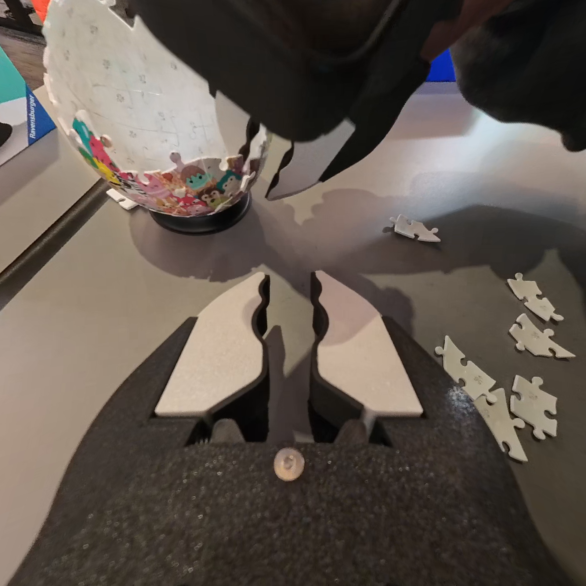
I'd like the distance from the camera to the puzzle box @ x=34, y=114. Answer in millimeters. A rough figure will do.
about 239 millimeters
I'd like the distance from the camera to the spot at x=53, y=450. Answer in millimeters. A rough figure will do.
about 133 millimeters
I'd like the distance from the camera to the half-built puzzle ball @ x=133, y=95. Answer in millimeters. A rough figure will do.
about 189 millimeters
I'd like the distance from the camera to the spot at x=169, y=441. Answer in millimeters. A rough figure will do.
about 56 millimeters
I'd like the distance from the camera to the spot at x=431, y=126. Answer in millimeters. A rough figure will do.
about 322 millimeters
